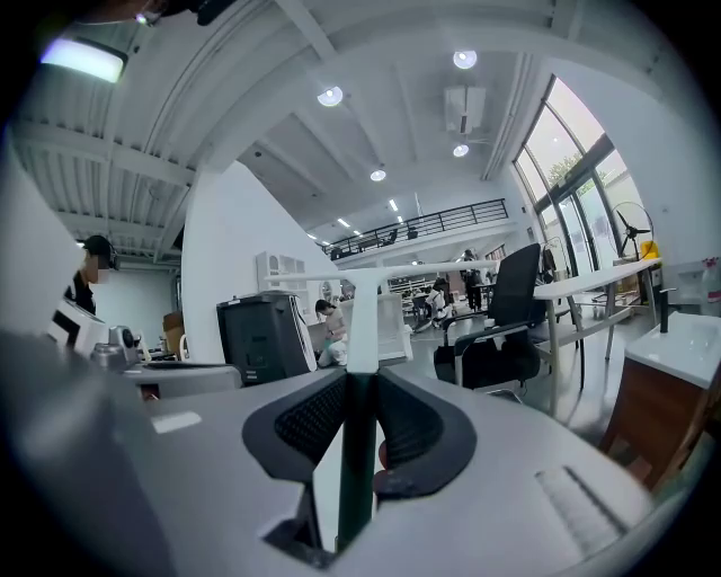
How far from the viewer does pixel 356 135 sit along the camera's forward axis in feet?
13.181

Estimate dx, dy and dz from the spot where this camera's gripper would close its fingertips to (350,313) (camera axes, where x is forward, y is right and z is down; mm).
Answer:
(1075, -67, 138)

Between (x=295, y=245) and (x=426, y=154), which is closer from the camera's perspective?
(x=295, y=245)

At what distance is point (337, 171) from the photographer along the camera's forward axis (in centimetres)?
531.3

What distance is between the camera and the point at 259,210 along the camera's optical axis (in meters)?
2.603

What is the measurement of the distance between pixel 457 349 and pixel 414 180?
240.48 inches

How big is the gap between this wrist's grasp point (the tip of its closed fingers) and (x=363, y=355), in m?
0.011

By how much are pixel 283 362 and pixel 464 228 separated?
18.362ft

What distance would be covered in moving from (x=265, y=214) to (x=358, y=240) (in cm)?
428.5

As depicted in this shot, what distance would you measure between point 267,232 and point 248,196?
28.02 inches

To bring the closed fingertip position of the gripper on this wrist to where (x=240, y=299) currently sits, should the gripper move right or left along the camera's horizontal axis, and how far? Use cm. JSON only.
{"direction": "left", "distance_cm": 89.3}

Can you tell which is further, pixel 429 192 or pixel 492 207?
pixel 429 192

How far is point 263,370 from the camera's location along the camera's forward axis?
1.075m

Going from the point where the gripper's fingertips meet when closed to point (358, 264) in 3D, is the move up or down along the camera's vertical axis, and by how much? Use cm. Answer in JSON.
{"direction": "up", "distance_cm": 88.4}

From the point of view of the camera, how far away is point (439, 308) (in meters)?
3.139

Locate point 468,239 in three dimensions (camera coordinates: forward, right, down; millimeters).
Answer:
(4605, 3258, -1446)

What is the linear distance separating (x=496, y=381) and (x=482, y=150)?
6410 millimetres

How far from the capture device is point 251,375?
3.523ft

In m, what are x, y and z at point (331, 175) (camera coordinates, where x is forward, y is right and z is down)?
(5.424, -1.066, -4.009)

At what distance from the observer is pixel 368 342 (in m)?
0.113

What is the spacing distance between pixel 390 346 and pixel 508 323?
2.540ft

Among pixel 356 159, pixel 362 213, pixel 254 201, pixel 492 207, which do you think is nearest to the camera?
pixel 254 201

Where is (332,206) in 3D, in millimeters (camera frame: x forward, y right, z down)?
(6351, -1137, -3185)

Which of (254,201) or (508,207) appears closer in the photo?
(254,201)

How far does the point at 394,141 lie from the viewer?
4124 mm

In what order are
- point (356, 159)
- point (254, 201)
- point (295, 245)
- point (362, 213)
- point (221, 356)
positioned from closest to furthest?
1. point (221, 356)
2. point (254, 201)
3. point (295, 245)
4. point (356, 159)
5. point (362, 213)

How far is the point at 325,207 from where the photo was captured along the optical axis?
6450 mm
